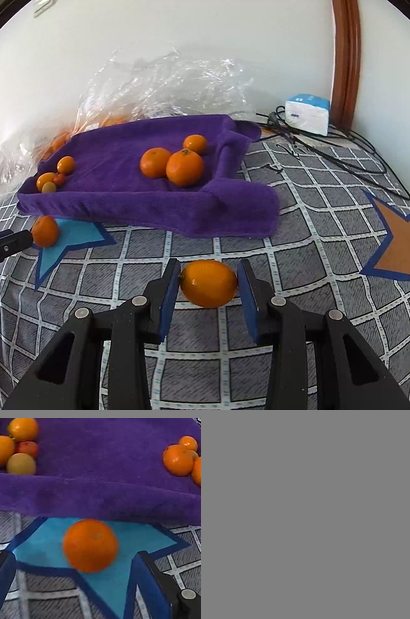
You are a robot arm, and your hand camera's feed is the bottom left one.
- How much jaw opening does the loose tangerine seen at (90, 546) require?
- 1.5 inches.
- How far from the loose tangerine seen at (90, 546) is the purple towel seen at (94, 444)?
- 5.9 inches.
- Which lies at the greater depth: the purple towel seen at (94, 444) or the loose tangerine seen at (90, 546)?
- The purple towel.
